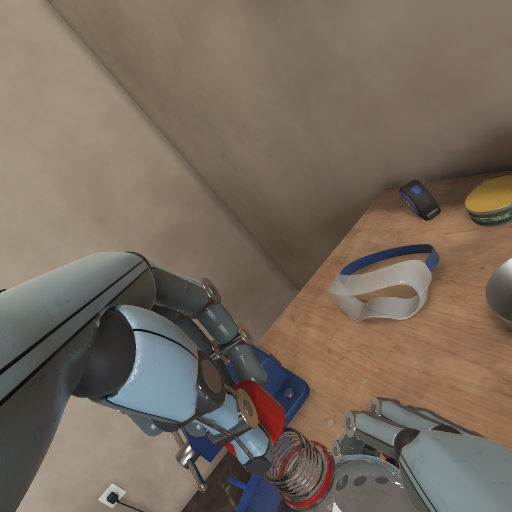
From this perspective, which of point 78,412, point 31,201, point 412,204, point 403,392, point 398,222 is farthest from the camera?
point 78,412

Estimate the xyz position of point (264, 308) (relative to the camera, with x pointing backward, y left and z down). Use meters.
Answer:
(-1.891, -0.044, 0.274)

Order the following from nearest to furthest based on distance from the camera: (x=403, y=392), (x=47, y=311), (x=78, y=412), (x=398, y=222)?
1. (x=47, y=311)
2. (x=403, y=392)
3. (x=398, y=222)
4. (x=78, y=412)

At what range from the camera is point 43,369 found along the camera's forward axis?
69 millimetres

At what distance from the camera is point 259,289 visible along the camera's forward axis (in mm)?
1871

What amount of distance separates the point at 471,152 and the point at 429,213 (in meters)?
0.131

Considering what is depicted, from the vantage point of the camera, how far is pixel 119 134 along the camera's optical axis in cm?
152.4

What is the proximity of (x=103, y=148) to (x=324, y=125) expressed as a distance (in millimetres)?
1030

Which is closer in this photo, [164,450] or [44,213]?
[44,213]

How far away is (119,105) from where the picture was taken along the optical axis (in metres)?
1.517

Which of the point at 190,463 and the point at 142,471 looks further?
the point at 142,471

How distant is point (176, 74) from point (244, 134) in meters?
0.288

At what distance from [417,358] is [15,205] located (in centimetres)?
147.8

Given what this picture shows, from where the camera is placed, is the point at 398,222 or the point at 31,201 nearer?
the point at 398,222

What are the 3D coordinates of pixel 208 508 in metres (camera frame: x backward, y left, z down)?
(-1.658, 0.217, 1.156)

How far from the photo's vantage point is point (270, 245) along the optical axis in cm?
173.9

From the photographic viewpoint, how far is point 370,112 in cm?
73.8

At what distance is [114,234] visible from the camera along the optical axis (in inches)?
60.60

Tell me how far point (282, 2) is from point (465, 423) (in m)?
0.741

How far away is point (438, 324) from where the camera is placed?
1.597 ft

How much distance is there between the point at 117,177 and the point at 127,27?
1.913 feet

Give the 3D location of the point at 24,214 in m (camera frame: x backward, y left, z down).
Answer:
(-1.390, 0.888, -0.159)

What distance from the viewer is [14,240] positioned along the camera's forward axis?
4.528 feet
